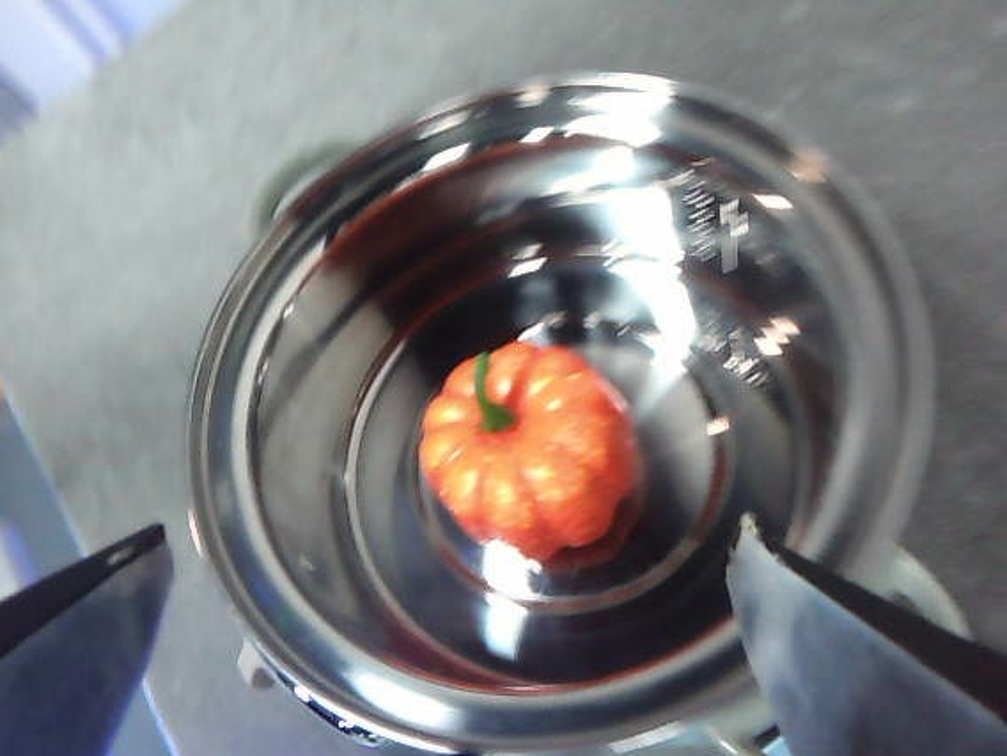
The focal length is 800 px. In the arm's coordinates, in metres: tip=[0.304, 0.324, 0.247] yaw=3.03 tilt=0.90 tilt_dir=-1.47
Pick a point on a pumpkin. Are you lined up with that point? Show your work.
Pumpkin: pixel (529, 446)
Going straight down, the gripper lands at: (591, 717)
Gap right in the picture ≈ -0.004 m
Gap up in the picture ≈ 0.073 m
Picture right, in the arm's axes = (cos(yaw), sin(yaw)) = (cos(3.03), sin(3.03)) = (-0.994, 0.111)
Picture up, in the arm's axes = (-sin(yaw), cos(yaw)) = (-0.111, -0.994)
Move = gap right × picture right + gap up × picture up = -0.004 × (-0.994, 0.111) + 0.073 × (-0.111, -0.994) = (-0.004, -0.073) m
New position = tip + move = (0.304, 0.324) + (-0.004, -0.073) = (0.300, 0.251) m
Distance to move = √((-0.004)² + (-0.073)²) = 0.073 m
Lined up (within 0.02 m)? 0.073 ≥ 0.02, so no
